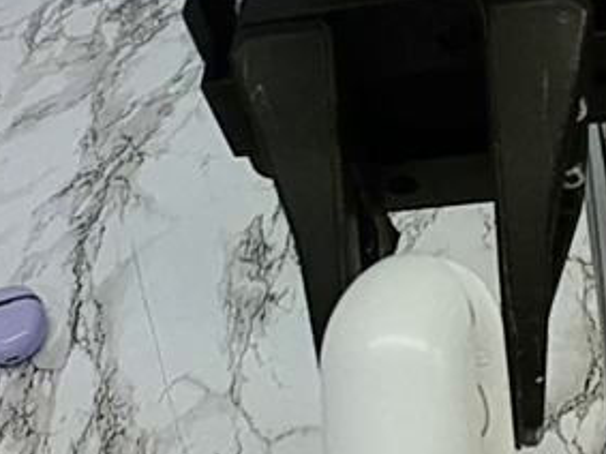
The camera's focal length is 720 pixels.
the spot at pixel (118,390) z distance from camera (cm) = 39.9
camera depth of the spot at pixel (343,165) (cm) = 12.7
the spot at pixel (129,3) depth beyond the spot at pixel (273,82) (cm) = 52.8
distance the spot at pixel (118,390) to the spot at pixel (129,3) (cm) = 40.7
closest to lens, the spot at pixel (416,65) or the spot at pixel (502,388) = spot at pixel (502,388)
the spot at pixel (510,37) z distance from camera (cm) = 12.1
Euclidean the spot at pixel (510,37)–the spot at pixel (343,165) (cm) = 3.8
